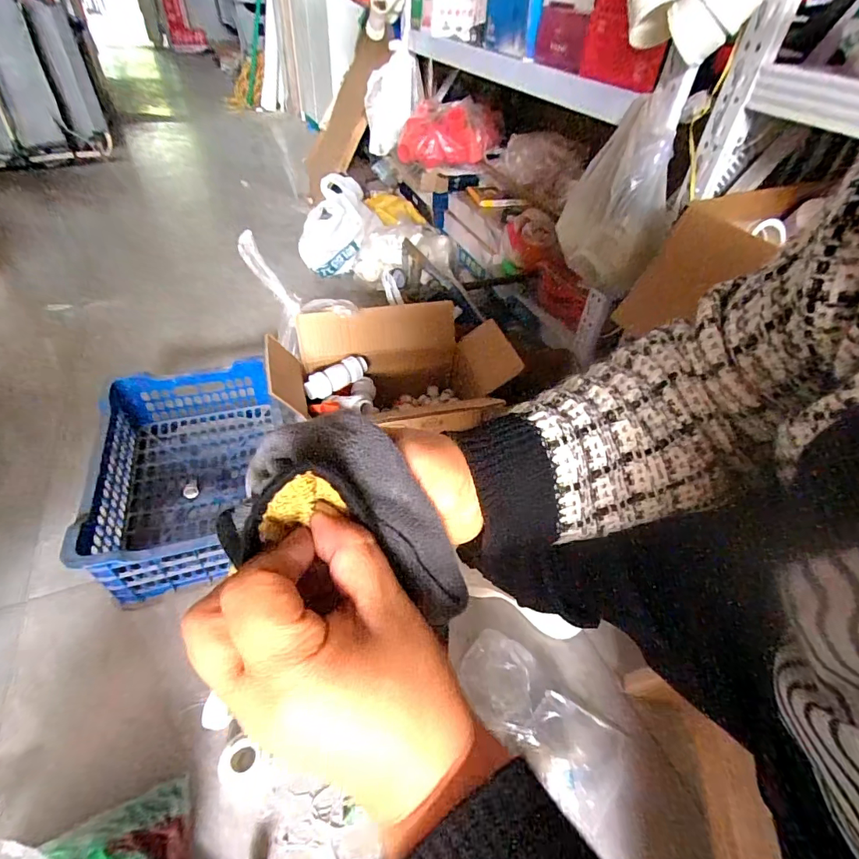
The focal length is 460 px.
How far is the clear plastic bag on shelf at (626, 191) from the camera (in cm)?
81.7
